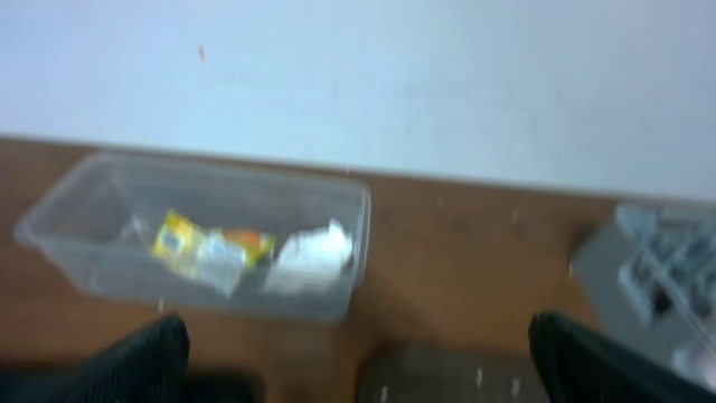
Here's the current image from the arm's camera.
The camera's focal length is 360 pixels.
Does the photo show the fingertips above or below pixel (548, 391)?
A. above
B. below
A
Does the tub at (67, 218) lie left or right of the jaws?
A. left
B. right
A
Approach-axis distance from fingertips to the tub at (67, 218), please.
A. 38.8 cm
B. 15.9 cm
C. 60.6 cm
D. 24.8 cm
D
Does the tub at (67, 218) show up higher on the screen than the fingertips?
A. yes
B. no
A
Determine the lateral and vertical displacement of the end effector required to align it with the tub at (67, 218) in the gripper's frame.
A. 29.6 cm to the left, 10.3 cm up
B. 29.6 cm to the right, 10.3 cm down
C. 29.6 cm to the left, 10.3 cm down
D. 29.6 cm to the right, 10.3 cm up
C
